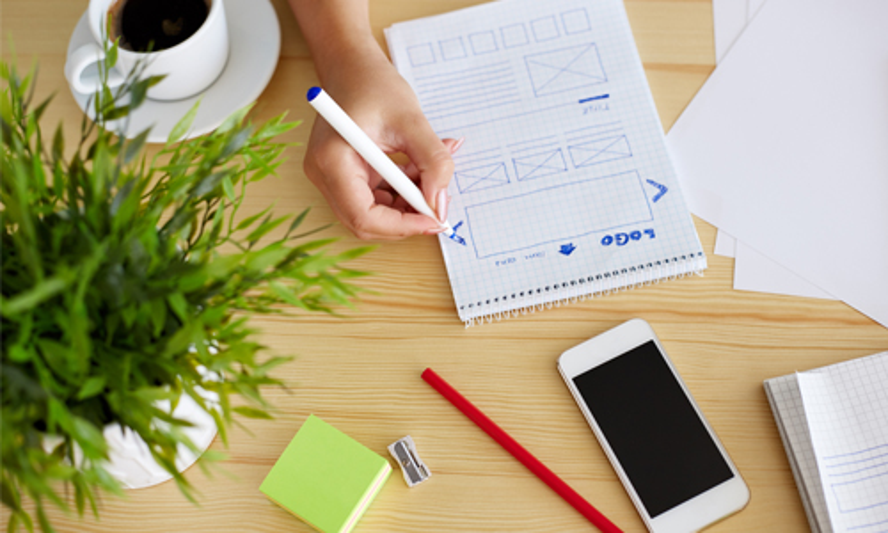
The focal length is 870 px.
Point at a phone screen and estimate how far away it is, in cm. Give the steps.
Location: (652, 429)
Edge pixels: (610, 361), (695, 494)
Apparent span = √((695 − 610)² + (494 − 361)²) = 158 px
Physical span ≈ 9.1 cm
Depth = focal length × physical span ÷ apparent span = 870 × 9.1 ÷ 158 = 50.1 cm
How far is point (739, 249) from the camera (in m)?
0.544
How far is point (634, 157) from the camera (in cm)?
56.1
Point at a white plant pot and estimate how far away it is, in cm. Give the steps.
Location: (139, 455)
Edge pixels: (109, 471), (212, 420)
Apparent span = √((212 − 109)² + (471 − 420)²) = 115 px
Physical span ≈ 6.0 cm
Depth = focal length × physical span ÷ apparent span = 870 × 6.0 ÷ 115 = 45.4 cm
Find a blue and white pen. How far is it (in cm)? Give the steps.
Location: (373, 155)
Edge pixels: (309, 89), (462, 244)
Apparent span = √((462 − 309)² + (244 − 89)²) = 218 px
Physical span ≈ 12.5 cm
Depth = focal length × physical span ÷ apparent span = 870 × 12.5 ÷ 218 = 49.9 cm
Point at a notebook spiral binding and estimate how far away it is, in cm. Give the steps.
Location: (585, 288)
Edge pixels: (464, 320), (705, 260)
Apparent span = √((705 − 464)² + (320 − 260)²) = 248 px
Physical span ≈ 15.2 cm
Depth = focal length × physical span ÷ apparent span = 870 × 15.2 ÷ 248 = 53.3 cm
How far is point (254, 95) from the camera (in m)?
0.568
